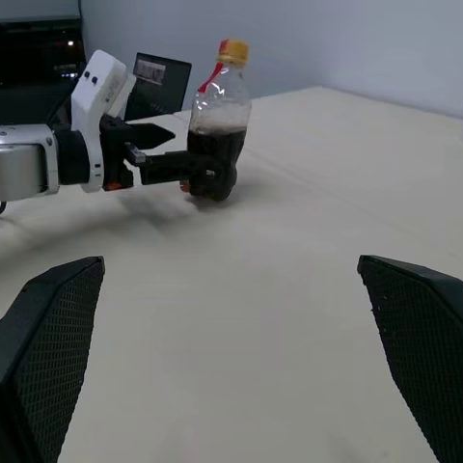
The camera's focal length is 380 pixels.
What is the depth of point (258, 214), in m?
0.398
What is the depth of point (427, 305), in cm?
7.4
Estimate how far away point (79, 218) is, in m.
0.401
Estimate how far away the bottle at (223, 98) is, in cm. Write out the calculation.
Physical size: about 15.5 cm
Edge pixels: (204, 196), (235, 40)
Size in pixels = sqrt((235 - 204)^2 + (196 - 40)^2) = 159 px
Distance from the camera = focal length * physical size / size in pixels = 380 * 15.5 / 159 = 37.0 cm
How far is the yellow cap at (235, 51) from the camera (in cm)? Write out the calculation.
Physical size: about 2.7 cm
Edge pixels: (220, 49), (247, 53)
Size in pixels = sqrt((247 - 220)^2 + (53 - 49)^2) = 27 px
Distance from the camera = focal length * physical size / size in pixels = 380 * 2.7 / 27 = 38.0 cm
